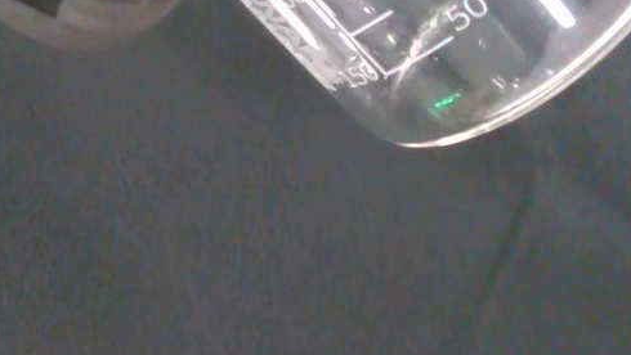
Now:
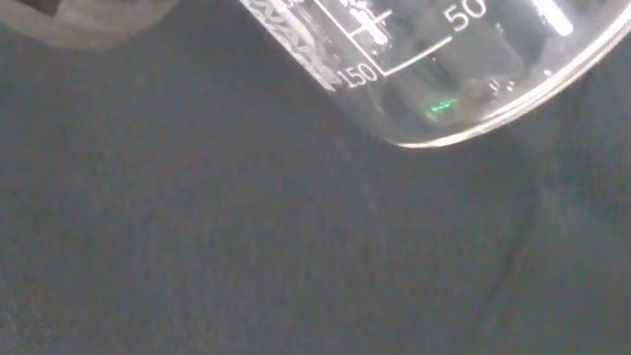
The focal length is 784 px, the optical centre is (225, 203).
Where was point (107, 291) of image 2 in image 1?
[83, 282]
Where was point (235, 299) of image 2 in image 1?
[219, 289]
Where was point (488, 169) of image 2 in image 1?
[483, 152]
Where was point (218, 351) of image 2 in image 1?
[202, 344]
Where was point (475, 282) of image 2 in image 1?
[473, 269]
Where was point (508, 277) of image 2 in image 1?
[507, 264]
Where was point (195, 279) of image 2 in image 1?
[176, 269]
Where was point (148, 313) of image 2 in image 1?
[127, 304]
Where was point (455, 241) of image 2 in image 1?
[450, 227]
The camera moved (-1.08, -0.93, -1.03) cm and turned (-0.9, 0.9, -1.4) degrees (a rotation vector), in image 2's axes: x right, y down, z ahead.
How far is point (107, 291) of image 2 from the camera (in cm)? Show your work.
In image 1: (83, 282)
Lens distortion: small
With the camera's turn undone = (83, 282) rotated by (0.9, -0.9, 1.4) degrees = (69, 266)
Shift in x = 69 − 107 = -38 px
Pixels from centre = 69 − 225 = -156 px
Depth = (focal length × move right − pixels from centre × move ahead) ÷ shift = (784 × (-1.08) − (-156) × (-1.03)) ÷ (-38) = (-846.72 − 160.68) ÷ (-38) = -1007.4 ÷ (-38) = 26.5 cm
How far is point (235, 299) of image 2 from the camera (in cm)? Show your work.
In image 1: (219, 289)
Lens distortion: small
With the camera's turn undone = (219, 289) rotated by (0.9, -0.9, 1.4) degrees = (205, 276)
Shift in x = 205 − 235 = -30 px
Pixels from centre = 205 − 225 = -20 px
Depth = (focal length × move right − pixels from centre × move ahead) ÷ shift = (784 × (-1.08) − (-20) × (-1.03)) ÷ (-30) = (-846.72 − 20.6) ÷ (-30) = -867.32 ÷ (-30) = 28.9 cm
